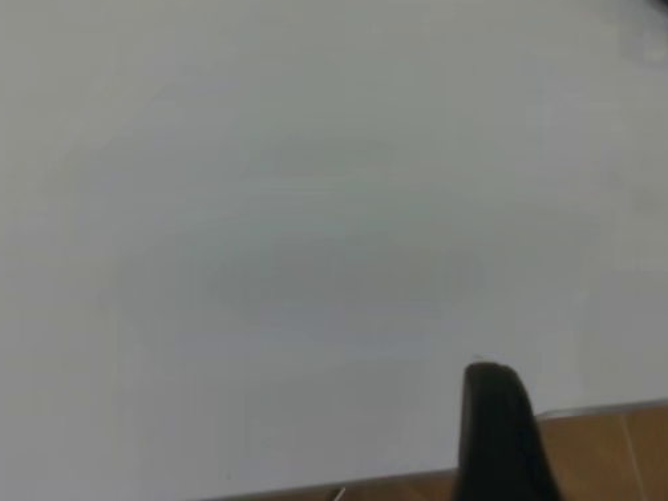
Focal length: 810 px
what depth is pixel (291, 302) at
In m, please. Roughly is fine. 0.50
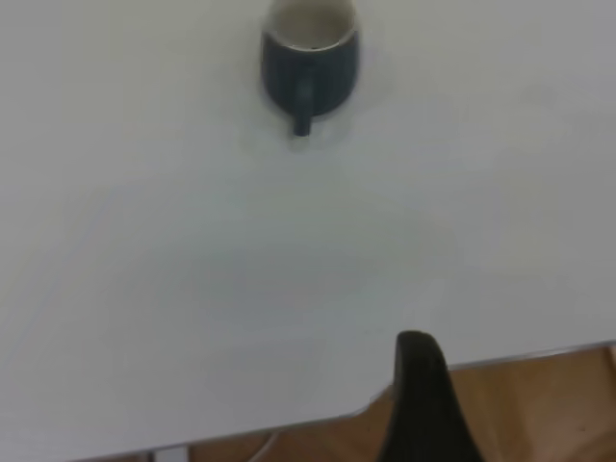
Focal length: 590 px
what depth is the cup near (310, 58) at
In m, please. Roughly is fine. 0.49
